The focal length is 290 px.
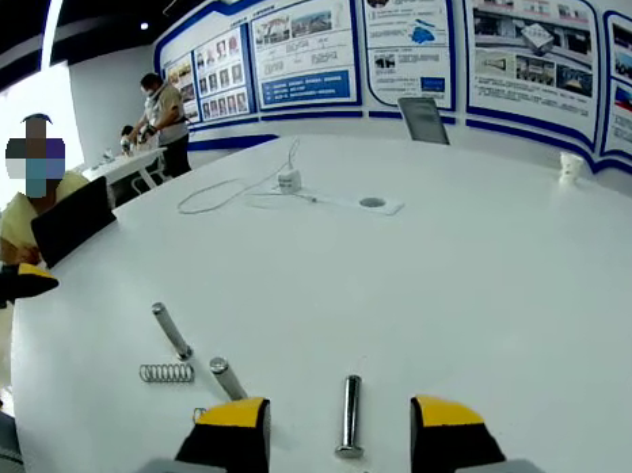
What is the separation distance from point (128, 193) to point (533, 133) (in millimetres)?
3053

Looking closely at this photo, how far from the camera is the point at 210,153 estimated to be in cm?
371.7

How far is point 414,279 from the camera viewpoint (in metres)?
0.279

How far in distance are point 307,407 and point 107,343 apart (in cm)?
23.4

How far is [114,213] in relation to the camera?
65.5cm

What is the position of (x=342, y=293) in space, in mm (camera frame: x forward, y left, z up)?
(274, -26, -56)

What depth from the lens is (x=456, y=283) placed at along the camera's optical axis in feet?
0.866

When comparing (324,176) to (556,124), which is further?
(556,124)

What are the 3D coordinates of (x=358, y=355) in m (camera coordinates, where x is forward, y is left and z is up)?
(0.205, -0.032, -0.092)

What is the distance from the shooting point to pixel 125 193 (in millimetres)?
1949

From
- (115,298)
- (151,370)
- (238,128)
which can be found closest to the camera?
(151,370)

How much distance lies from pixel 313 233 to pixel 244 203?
201mm

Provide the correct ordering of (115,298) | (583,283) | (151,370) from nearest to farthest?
(151,370) < (583,283) < (115,298)

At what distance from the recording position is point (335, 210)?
0.450 meters

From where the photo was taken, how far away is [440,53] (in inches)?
61.70

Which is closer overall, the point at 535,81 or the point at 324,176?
the point at 324,176

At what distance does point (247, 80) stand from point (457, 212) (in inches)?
118.24

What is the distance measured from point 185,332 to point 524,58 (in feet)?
7.112

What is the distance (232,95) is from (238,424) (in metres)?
3.479

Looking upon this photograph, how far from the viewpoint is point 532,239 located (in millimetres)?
321

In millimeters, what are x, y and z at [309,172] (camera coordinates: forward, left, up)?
(657, 16, 149)

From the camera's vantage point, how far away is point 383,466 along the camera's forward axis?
4.90 inches

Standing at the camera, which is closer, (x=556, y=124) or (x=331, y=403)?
(x=331, y=403)
